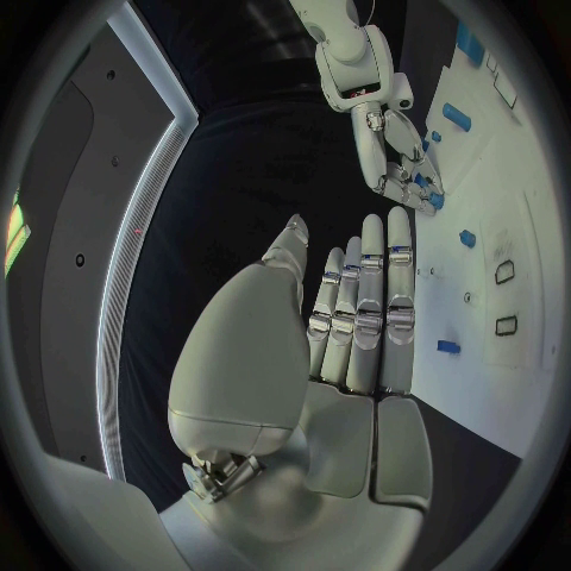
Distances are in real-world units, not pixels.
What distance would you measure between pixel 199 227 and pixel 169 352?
57.8 cm

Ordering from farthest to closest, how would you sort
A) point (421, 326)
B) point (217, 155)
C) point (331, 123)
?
1. point (217, 155)
2. point (331, 123)
3. point (421, 326)

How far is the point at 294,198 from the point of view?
2.238ft

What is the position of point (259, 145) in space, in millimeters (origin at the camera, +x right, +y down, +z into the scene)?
(-165, -646, 794)

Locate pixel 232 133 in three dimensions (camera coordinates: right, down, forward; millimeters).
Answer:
(-385, -836, 888)

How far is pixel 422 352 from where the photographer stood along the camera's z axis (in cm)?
18.5

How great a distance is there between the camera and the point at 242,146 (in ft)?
2.723

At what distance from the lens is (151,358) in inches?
29.10

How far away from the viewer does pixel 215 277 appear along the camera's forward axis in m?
0.711

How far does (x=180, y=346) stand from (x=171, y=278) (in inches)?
12.50

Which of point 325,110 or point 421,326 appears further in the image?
point 325,110

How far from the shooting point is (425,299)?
204 mm

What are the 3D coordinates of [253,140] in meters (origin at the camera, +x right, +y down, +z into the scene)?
(-0.209, -0.698, 0.816)

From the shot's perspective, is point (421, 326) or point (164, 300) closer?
point (421, 326)

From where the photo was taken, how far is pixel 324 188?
0.659m

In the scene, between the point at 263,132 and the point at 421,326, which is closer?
the point at 421,326

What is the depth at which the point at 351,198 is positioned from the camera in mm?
624

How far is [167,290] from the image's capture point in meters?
0.784

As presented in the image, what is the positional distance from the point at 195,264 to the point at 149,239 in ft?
2.023

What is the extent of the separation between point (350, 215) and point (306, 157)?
1.108 ft

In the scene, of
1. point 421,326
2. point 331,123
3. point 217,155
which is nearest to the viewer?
point 421,326

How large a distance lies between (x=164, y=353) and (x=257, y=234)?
74.2 centimetres

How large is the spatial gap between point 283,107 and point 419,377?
1.243 m
